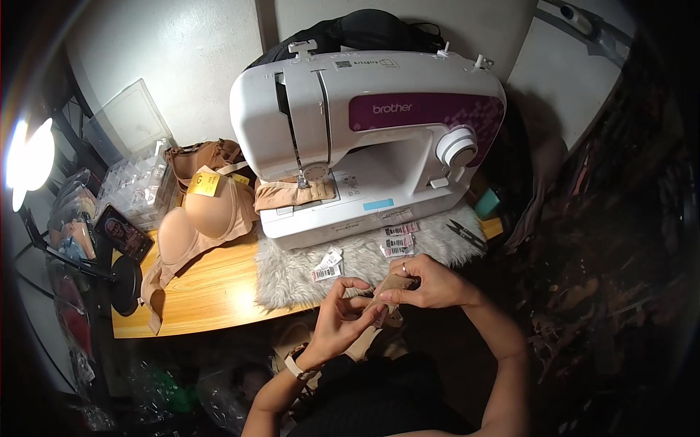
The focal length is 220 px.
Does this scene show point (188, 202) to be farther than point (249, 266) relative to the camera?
No

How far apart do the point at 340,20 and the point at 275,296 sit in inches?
18.72

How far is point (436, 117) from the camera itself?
21.9 cm

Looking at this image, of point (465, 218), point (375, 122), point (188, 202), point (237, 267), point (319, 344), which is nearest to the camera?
point (375, 122)

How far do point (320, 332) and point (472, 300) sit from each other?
20.0 cm

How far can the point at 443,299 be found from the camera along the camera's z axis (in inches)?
9.44

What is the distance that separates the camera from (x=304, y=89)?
166 millimetres

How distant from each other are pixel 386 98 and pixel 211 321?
437 mm

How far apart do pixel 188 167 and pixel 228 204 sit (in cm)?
21.1

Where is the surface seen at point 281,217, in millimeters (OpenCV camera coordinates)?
(-108, -2, 325)

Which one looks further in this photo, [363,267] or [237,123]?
[363,267]

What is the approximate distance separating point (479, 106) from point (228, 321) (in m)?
0.506

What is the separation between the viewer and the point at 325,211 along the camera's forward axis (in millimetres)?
331

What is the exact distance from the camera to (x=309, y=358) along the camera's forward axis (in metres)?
0.260

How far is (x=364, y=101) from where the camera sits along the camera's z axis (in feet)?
0.603

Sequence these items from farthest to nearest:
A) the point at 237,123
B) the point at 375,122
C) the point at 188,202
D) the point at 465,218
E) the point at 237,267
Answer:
the point at 465,218, the point at 237,267, the point at 188,202, the point at 375,122, the point at 237,123

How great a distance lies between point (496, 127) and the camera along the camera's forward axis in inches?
10.00

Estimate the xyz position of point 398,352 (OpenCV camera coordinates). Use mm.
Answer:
(117, 349, 501)

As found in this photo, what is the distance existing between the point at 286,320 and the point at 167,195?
1.414 feet

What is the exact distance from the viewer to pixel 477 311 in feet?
0.822

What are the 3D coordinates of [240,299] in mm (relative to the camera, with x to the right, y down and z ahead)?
(-201, 143, 345)

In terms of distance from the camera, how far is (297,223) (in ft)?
1.051
